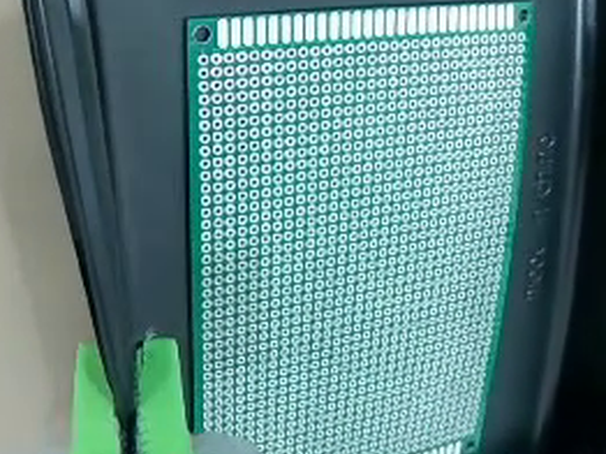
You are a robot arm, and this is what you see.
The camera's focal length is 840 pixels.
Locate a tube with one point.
There isn't a tube in this view.
